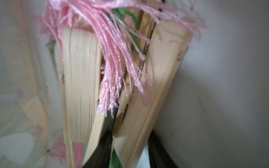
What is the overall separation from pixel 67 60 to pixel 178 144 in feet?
0.364

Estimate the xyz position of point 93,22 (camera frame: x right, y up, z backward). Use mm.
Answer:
(-25, 37, -62)

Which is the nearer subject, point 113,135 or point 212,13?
point 212,13

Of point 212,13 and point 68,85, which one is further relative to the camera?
point 68,85

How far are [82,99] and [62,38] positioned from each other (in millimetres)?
47

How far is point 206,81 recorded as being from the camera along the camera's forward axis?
0.202 feet

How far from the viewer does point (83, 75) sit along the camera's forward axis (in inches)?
3.05

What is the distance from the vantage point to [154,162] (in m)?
0.078

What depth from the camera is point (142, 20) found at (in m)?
0.064

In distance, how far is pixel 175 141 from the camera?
0.082m

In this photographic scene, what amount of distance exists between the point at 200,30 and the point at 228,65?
0.026 meters

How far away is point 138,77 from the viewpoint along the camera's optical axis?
74mm

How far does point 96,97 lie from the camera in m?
0.082

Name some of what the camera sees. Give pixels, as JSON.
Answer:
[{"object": "pink tassel", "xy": [116, 65]}]

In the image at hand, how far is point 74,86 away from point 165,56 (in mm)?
77

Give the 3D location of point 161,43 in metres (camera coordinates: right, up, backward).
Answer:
(0.021, 0.025, -0.065)

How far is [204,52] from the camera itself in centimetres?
6.1
